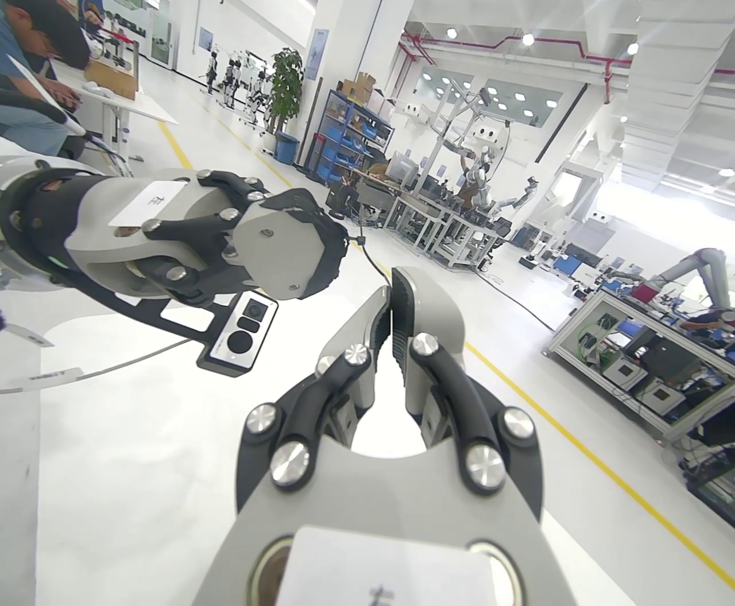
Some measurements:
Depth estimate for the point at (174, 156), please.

The point at (174, 156) sits about 2877mm away.

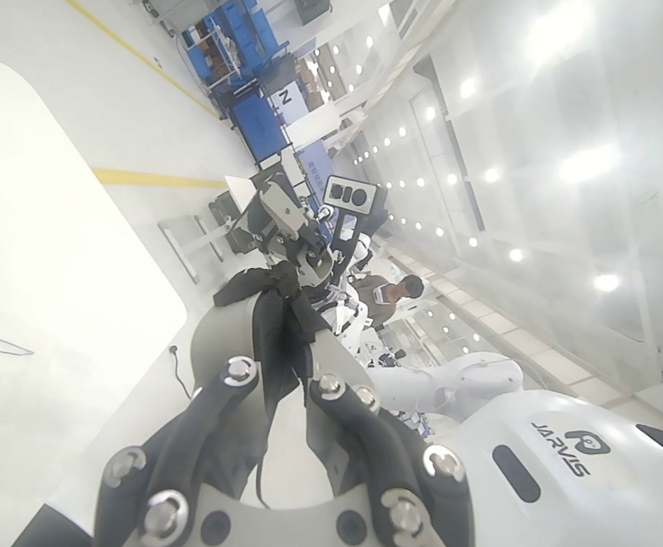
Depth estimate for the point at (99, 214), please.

The point at (99, 214) sits about 608mm away.

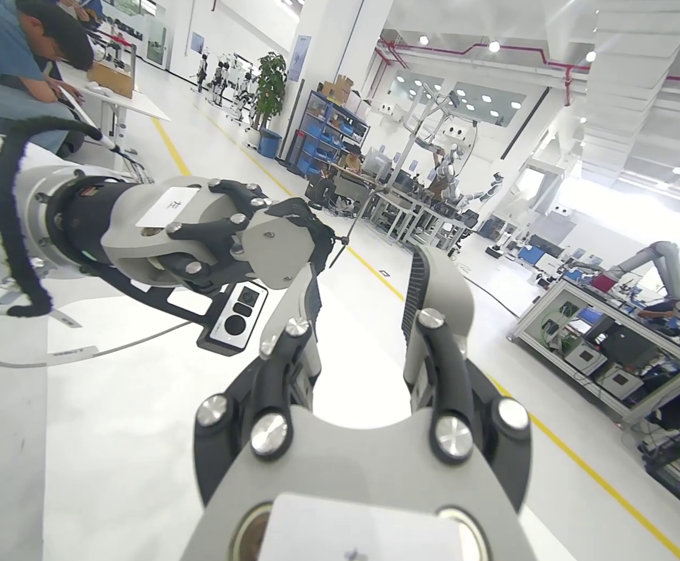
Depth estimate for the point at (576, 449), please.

The point at (576, 449) sits about 1737mm away.

